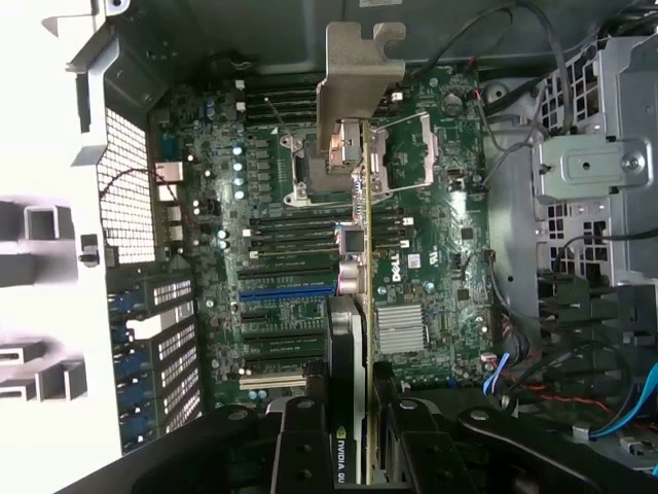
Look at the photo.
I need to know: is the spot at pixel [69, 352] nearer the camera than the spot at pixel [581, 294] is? nope
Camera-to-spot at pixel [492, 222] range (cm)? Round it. Maybe 40 centimetres.
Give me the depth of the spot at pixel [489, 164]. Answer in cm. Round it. It's 39 centimetres away.
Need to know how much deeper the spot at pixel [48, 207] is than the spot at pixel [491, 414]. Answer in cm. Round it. 26 centimetres.
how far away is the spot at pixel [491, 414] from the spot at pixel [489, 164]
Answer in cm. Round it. I'd say 34 centimetres.
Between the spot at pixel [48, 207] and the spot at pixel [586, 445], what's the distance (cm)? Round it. Just about 50 centimetres.
